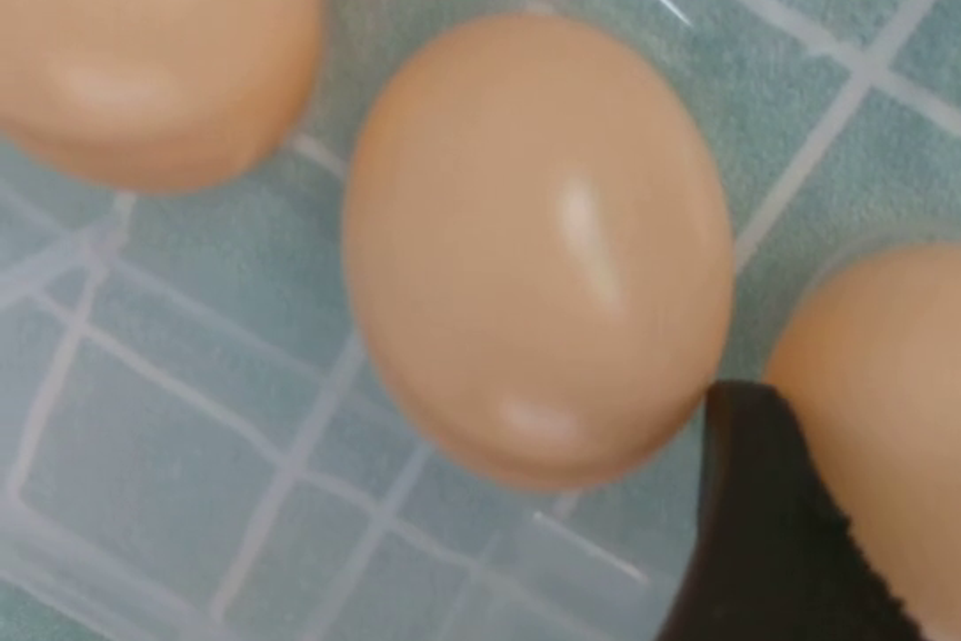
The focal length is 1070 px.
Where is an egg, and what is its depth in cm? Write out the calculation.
Pixel: (537, 245)
Opposite edges: (538, 15), (538, 487)
Apparent size = 487 − 15 = 472 px
Real size ≈ 5.2 cm
Distance = focal length × real size / apparent size = 1070 × 5.2 / 472 = 11.8 cm
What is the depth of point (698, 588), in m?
0.073
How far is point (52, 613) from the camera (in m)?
0.196
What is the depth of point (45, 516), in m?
0.189
